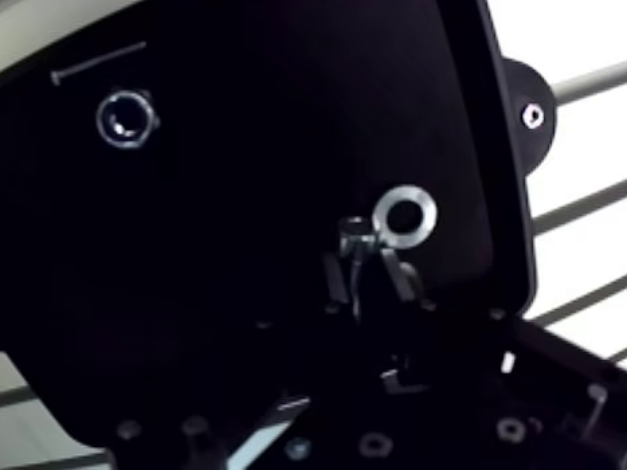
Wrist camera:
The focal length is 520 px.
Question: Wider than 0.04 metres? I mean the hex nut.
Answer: No.

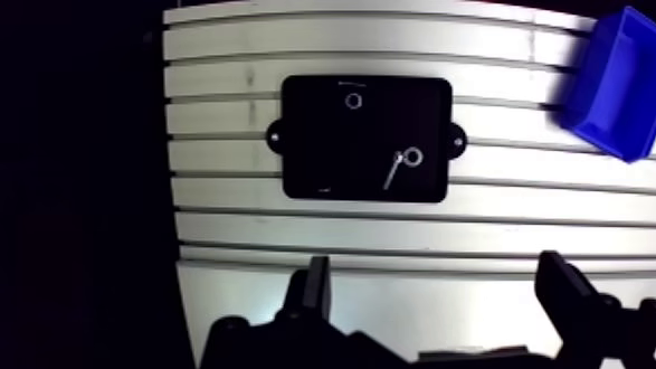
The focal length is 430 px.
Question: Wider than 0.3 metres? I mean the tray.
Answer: No.

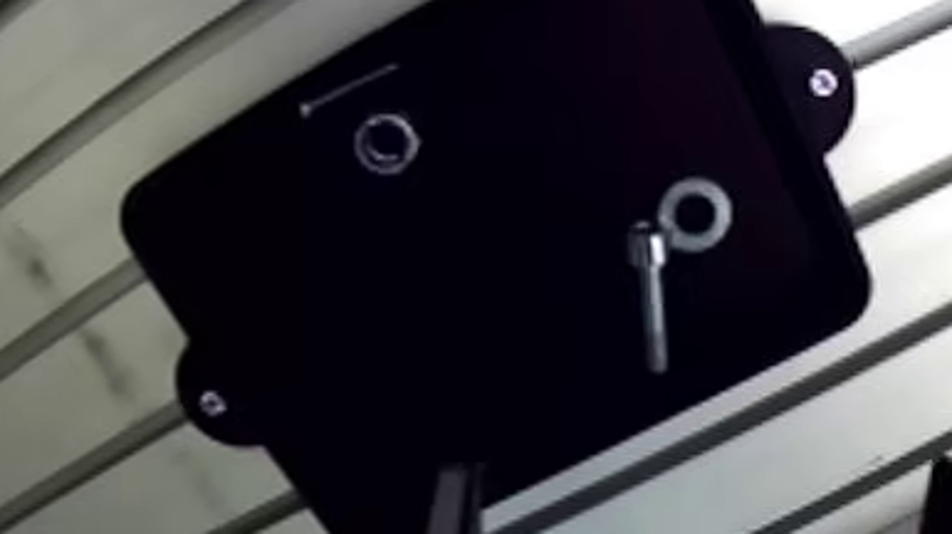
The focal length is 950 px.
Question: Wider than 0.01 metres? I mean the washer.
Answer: Yes.

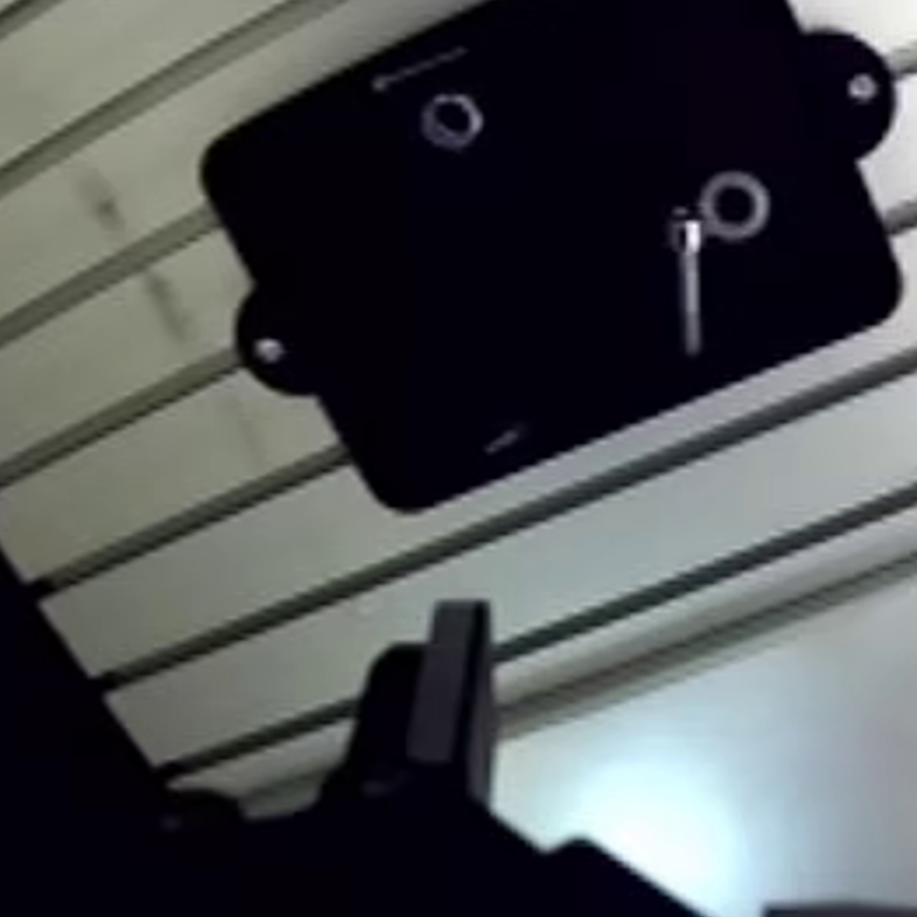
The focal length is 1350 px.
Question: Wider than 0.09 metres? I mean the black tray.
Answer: Yes.

